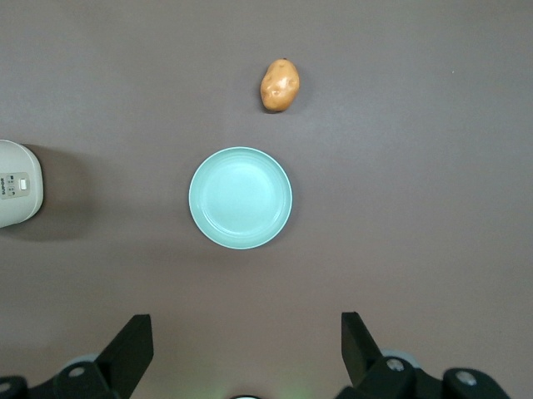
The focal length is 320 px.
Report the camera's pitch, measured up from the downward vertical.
about 7°
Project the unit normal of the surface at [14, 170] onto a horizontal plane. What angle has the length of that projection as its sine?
about 86°
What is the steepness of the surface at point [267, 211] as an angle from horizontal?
about 4°
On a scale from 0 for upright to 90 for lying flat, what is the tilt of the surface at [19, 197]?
about 2°
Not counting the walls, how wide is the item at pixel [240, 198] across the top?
about 0.183 meters
